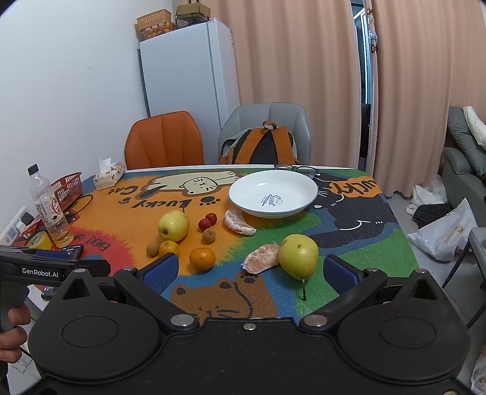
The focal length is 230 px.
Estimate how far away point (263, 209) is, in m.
0.512
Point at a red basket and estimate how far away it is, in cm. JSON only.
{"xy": [68, 191], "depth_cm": 69.3}
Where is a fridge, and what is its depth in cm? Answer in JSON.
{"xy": [188, 65], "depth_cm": 115.3}
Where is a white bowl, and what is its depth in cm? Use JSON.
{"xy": [269, 194], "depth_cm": 56.8}
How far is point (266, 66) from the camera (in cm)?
150.0
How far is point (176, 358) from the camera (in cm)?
4.1
